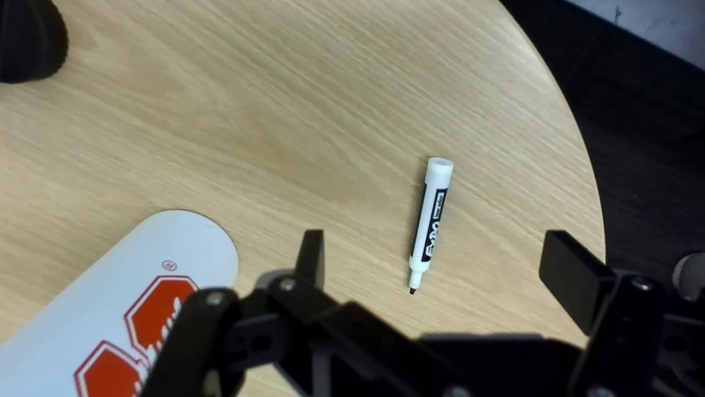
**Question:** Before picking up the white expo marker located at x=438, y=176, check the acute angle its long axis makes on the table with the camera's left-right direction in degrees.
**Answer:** 82

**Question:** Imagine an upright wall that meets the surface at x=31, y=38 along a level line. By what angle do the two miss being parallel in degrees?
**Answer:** 45

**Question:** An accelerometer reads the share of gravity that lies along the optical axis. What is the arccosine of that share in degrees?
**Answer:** 23

